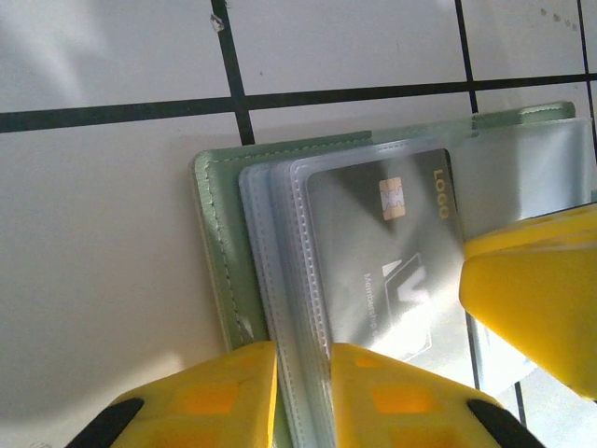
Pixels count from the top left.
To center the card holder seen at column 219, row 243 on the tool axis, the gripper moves 0.8 inches left and 1.1 inches up.
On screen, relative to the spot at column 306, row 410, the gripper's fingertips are higher.
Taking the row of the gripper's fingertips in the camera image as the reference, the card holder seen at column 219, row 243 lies above it.
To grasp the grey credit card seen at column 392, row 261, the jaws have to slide right.
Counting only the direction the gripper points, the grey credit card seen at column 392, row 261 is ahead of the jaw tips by 0.7 inches.
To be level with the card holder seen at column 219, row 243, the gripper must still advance 0.5 inches.
